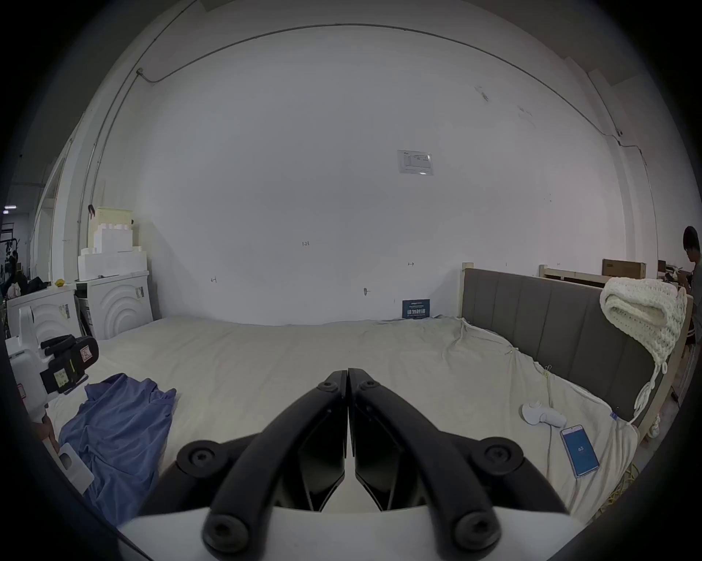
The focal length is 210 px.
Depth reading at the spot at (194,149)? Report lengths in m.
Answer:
about 1.048m
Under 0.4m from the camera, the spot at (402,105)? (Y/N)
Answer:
N
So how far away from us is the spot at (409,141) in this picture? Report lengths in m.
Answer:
about 1.095m
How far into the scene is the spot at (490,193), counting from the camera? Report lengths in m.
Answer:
about 1.142m
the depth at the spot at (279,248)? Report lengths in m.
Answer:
about 1.163m
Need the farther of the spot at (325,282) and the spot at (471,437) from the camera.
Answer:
the spot at (325,282)
